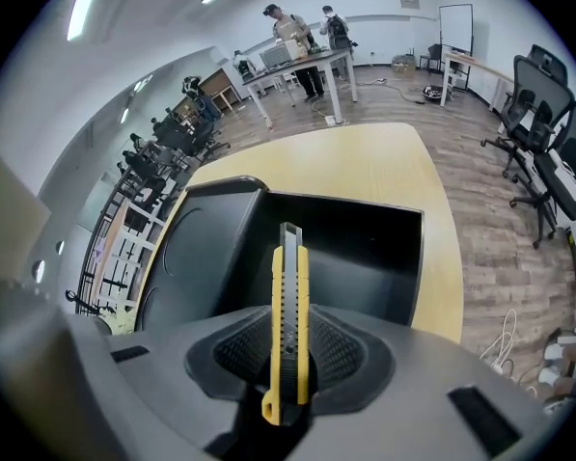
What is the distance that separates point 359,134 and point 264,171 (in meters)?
0.17

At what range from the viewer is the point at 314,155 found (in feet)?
0.72

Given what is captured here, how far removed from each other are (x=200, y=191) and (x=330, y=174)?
0.547 feet

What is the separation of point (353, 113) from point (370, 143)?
1.91m

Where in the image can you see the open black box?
[365, 246]

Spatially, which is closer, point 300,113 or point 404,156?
point 404,156

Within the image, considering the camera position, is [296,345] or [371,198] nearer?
[296,345]

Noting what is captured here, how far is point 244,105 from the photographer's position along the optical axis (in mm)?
3516

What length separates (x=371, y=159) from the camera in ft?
0.58

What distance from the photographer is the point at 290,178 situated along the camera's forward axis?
21.6 cm

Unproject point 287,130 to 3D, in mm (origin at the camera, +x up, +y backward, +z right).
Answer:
(1306, -1711, -15)

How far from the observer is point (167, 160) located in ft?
6.86

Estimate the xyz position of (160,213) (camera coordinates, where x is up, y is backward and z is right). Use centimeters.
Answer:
(32.4, -216.4, -230.4)

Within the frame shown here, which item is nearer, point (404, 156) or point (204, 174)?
point (404, 156)

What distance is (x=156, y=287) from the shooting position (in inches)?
5.03

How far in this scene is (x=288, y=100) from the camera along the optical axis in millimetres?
2358

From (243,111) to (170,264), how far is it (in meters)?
4.50

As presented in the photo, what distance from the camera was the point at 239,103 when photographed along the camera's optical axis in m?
3.90
